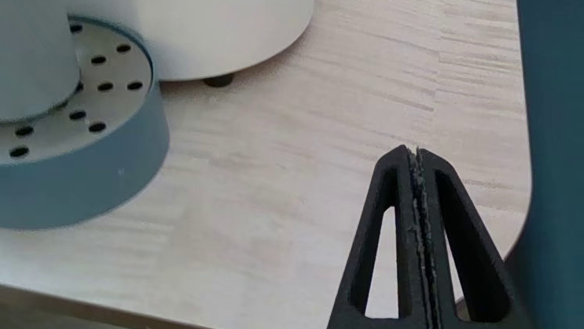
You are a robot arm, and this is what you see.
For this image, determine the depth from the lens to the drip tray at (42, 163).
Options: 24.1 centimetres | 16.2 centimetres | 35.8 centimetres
24.1 centimetres
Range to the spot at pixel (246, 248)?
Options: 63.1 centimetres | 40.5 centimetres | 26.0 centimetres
26.0 centimetres
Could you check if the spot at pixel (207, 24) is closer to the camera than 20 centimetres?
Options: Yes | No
No
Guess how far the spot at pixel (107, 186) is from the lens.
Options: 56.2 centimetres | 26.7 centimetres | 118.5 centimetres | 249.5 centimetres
26.7 centimetres
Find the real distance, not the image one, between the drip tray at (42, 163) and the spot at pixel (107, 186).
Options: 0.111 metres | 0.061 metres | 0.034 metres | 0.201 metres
0.034 metres
